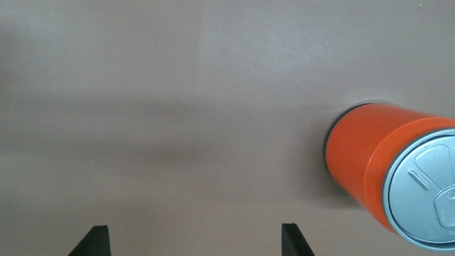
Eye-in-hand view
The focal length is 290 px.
Measured from the fingertips, the can is 318 mm away.
The gripper's remaining advance to be level with the grey pull-tab lid is 197 mm.
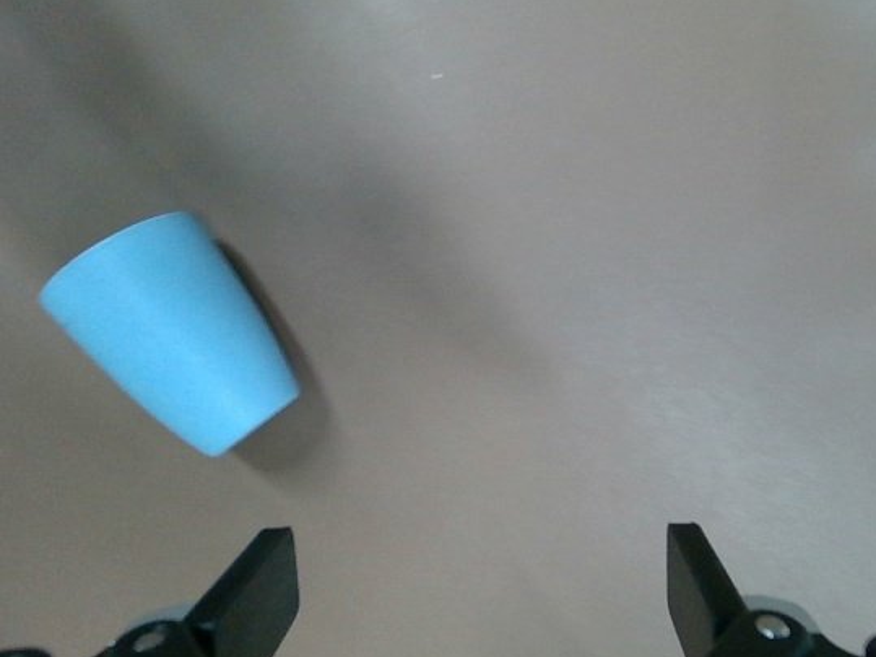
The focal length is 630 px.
Measured from the fingertips, the small light-blue tapered plastic cup is 197 mm away.
